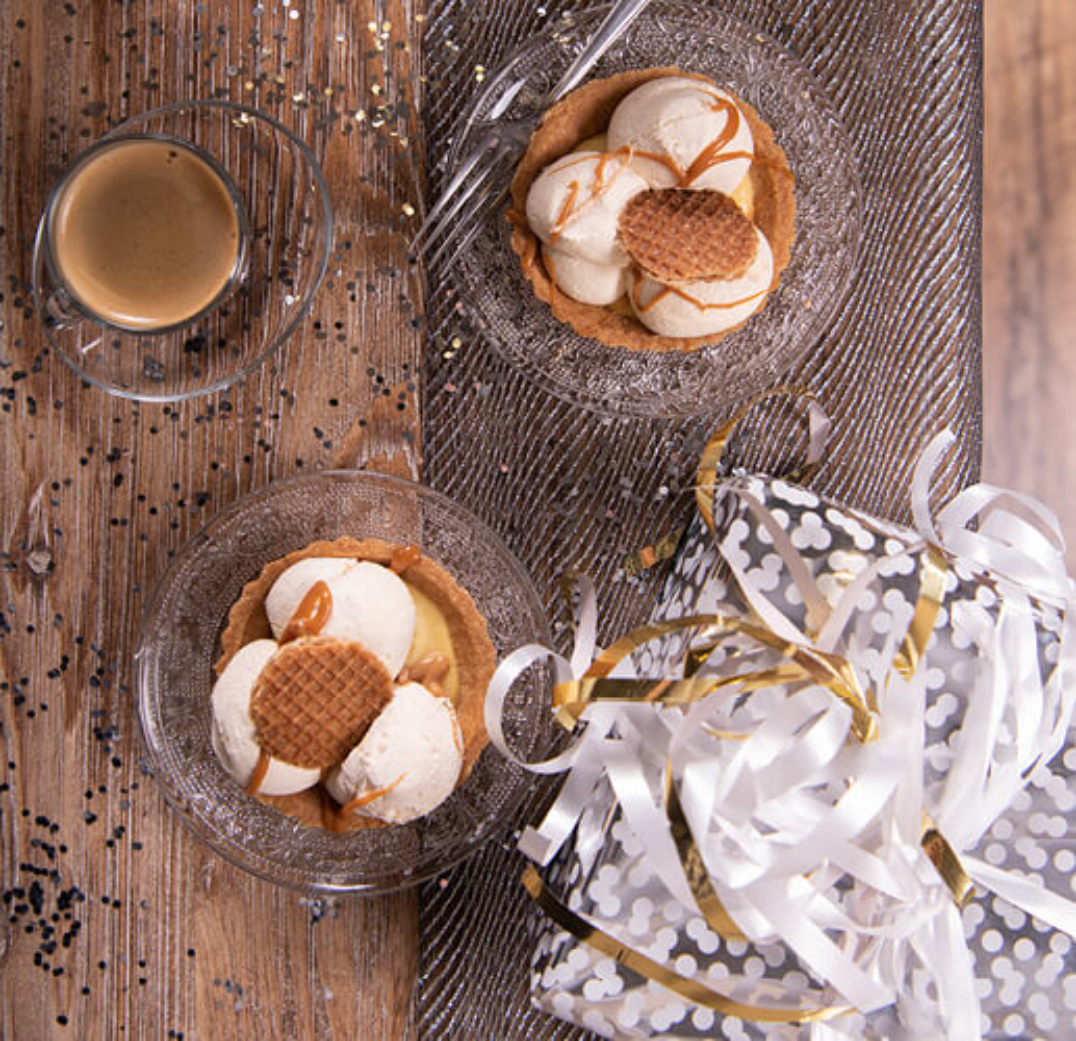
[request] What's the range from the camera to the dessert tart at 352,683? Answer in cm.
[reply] 57 cm.
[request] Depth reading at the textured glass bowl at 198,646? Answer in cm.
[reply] 61 cm.
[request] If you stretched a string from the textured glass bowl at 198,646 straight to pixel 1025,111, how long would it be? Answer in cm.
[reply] 37 cm.
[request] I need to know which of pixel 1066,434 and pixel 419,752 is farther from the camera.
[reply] Pixel 1066,434.
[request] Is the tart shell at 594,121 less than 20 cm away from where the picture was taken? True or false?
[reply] False.
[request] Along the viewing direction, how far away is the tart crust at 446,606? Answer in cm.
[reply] 60 cm.
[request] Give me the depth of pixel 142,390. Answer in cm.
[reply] 60 cm.
